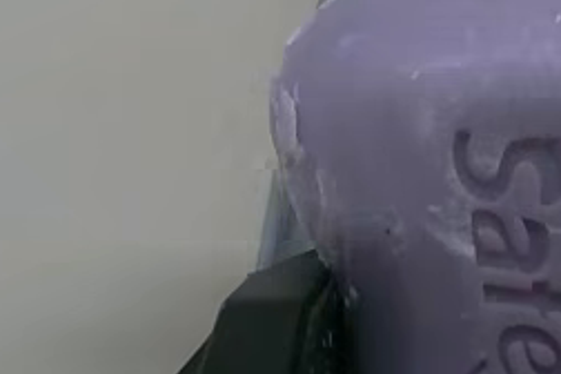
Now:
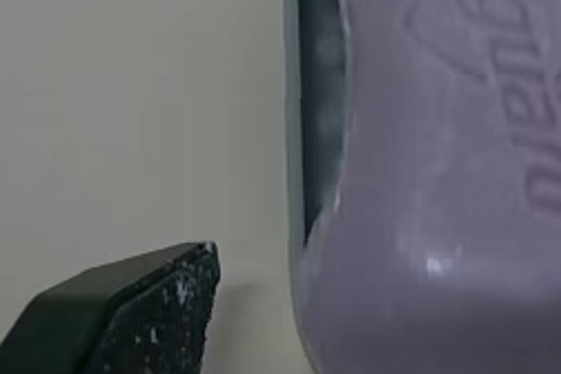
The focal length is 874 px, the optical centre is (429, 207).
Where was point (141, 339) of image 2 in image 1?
on the gripper
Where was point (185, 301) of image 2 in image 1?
on the gripper
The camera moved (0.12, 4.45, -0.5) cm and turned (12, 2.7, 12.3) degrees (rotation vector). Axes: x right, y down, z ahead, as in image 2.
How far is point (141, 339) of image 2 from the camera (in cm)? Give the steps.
Match in image 1: it moves with the camera, so can't triangulate
Depth by eye: about 7.8 cm
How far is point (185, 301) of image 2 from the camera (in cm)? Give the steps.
Match in image 1: it moves with the camera, so can't triangulate
Depth by eye: about 9.2 cm
